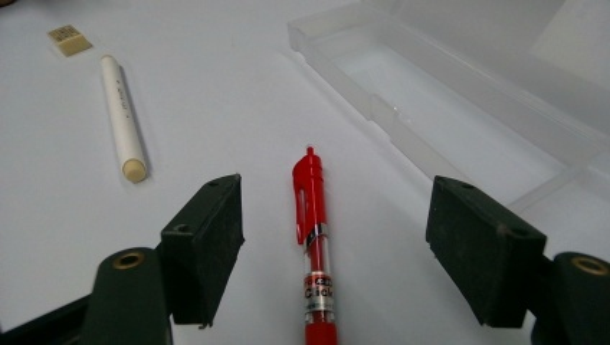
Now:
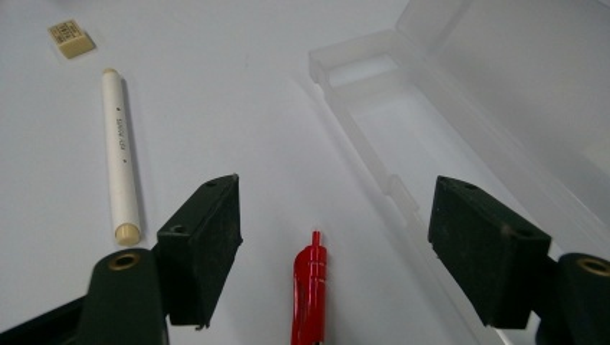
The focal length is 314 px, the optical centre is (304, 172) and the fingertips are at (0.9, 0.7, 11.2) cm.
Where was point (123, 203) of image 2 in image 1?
[127, 145]
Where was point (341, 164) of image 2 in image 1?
[327, 104]
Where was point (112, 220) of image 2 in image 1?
[119, 160]
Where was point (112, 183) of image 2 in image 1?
[117, 132]
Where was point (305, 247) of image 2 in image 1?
[302, 158]
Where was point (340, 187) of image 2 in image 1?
[327, 119]
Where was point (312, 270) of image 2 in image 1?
[311, 172]
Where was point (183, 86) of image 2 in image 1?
[176, 66]
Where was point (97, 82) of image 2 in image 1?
[95, 71]
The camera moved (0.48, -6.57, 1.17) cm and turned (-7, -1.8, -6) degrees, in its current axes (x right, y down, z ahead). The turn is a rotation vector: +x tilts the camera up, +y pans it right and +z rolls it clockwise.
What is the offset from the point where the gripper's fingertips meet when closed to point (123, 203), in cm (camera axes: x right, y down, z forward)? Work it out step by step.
Same point in image 1: (127, 145)
Lens distortion: small
With the camera's turn undone = (127, 145) rotated by (7, 1.8, 6) degrees = (142, 89)
Parallax in y = 89 − 203 = -114 px
Pixels from centre = 89 − 172 = -83 px
Depth = (focal length × move down − pixels from centre × move ahead) / parallax = (314 × (-6.57) − (-83) × 1.17) / (-114) = (-2062.98 − (-97.11)) / (-114) = -1965.87 / (-114) = 17.2 cm
Right of the camera = (x − centre x) × depth / focal length = (123 − 304) × 17.2 / 314 = -9.9 cm
Down from the camera = (y − centre y) × depth / focal length = (203 − 172) × 17.2 / 314 = 1.7 cm
Offset = (right, down, depth) − fingertips = (-9.9, 1.7, 17.2) − (0.9, 0.7, 11.2) = (-10.8, 1.0, 6.0) cm
Between the fingers? no
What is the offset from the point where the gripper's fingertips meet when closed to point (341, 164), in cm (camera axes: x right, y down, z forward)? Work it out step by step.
Same point in image 1: (327, 104)
Lens distortion: small
With the camera's turn undone = (327, 104) rotated by (7, 1.8, 6) degrees = (347, 66)
Parallax in y = 66 − 164 = -98 px
Pixels from centre = 66 − 172 = -106 px
Depth = (focal length × move down − pixels from centre × move ahead) / parallax = (314 × (-6.57) − (-106) × 1.17) / (-98) = (-2062.98 − (-124.02)) / (-98) = -1938.96 / (-98) = 19.8 cm
Right of the camera = (x − centre x) × depth / focal length = (341 − 304) × 19.8 / 314 = 2.3 cm
Down from the camera = (y − centre y) × depth / focal length = (164 − 172) × 19.8 / 314 = -0.5 cm
Offset = (right, down, depth) − fingertips = (2.3, -0.5, 19.8) − (0.9, 0.7, 11.2) = (1.4, -1.2, 8.6) cm
Between the fingers? no
